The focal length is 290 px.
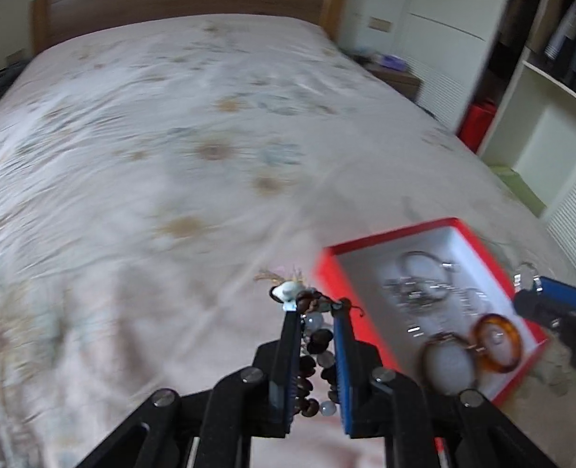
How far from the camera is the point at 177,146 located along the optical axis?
41.1cm

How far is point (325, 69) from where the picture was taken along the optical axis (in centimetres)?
86.8

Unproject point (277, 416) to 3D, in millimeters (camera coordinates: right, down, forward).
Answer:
(-4, 48, 66)

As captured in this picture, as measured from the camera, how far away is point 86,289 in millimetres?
241

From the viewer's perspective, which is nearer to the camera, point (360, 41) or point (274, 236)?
point (274, 236)

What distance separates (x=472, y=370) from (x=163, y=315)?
0.997 feet

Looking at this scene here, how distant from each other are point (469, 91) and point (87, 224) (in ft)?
5.439

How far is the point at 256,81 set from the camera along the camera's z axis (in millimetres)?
684

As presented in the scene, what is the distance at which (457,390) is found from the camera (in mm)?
206

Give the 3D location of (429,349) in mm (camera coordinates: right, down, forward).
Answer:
(133, 110, 237)

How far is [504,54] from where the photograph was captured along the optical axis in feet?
3.105

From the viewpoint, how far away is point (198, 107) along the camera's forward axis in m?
0.526

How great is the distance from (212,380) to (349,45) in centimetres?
196.4

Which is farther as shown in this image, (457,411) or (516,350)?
(516,350)

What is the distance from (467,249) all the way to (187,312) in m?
0.332

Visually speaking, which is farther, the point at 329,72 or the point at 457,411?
the point at 329,72

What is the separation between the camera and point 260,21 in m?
1.074
